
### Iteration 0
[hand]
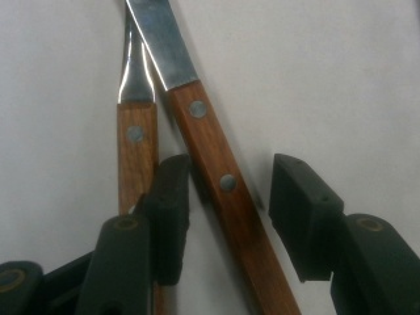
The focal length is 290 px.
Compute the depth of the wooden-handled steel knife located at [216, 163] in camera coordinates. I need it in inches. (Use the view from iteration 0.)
3.8

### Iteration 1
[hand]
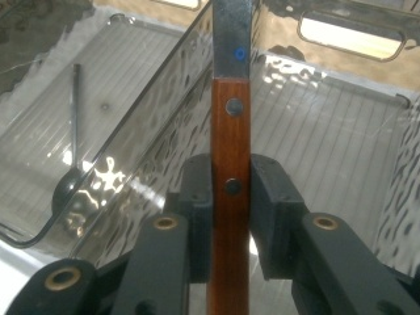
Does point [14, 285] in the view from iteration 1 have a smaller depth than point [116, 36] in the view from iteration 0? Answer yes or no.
No
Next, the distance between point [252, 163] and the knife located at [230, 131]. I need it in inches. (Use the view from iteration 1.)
0.5
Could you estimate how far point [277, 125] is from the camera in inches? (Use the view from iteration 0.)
4.4
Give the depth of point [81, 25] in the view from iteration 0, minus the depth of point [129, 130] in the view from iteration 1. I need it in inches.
-3.1
